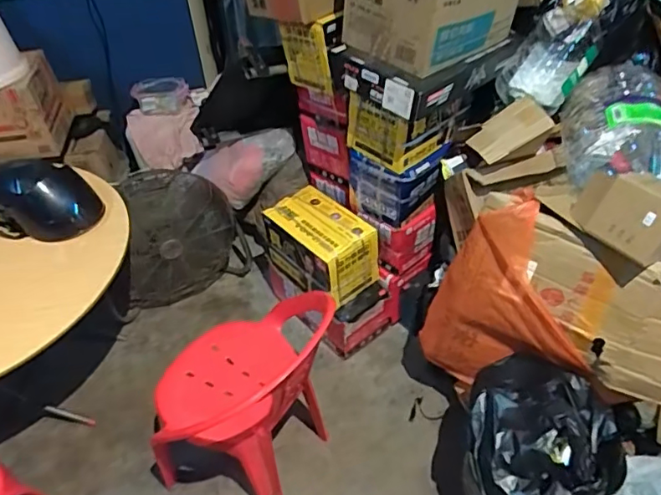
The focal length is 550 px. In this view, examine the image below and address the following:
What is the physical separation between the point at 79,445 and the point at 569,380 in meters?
1.42

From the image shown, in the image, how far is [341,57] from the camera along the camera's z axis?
56.48 inches

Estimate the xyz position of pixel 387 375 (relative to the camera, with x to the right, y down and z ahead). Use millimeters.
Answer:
(183, 410, 1746)

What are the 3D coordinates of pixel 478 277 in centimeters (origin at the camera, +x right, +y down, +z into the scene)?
(33.3, 6.7, 123.1)

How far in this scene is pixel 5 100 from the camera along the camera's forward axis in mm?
1714

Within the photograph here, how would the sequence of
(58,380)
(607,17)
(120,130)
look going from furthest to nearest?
(120,130), (58,380), (607,17)

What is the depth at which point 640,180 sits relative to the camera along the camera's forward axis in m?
1.03

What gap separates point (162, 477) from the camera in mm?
1515

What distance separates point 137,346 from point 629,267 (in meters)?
1.55

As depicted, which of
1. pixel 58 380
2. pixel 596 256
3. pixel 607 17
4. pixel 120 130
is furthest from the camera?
pixel 120 130

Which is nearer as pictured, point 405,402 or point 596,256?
point 596,256

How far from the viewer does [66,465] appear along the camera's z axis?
1648mm

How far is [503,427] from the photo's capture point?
1.13m

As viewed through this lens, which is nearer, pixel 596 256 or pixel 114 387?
pixel 596 256

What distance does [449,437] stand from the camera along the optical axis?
5.060 ft

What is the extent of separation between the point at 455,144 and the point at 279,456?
3.413ft

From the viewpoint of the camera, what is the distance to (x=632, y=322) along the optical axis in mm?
1079

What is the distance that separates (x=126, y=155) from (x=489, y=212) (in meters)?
1.58

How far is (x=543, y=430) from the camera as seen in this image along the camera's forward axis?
1088mm

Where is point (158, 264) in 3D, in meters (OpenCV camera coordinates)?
(-0.586, 0.059, 1.864)

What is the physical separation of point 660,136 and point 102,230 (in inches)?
57.64

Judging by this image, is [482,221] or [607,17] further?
[607,17]

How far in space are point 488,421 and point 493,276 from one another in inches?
12.29
